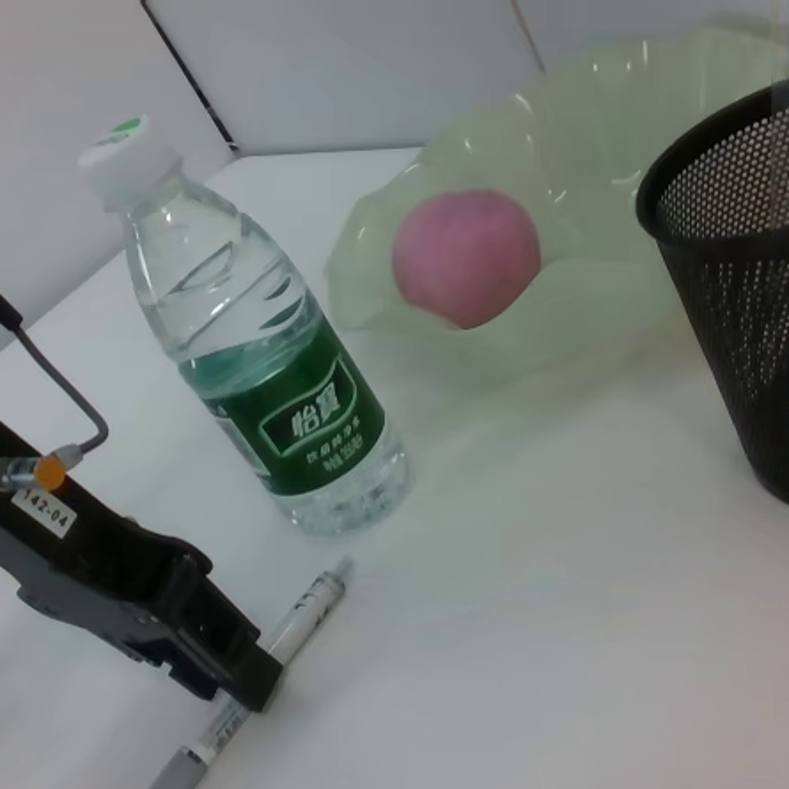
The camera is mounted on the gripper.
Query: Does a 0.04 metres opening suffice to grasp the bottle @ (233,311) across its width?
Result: no
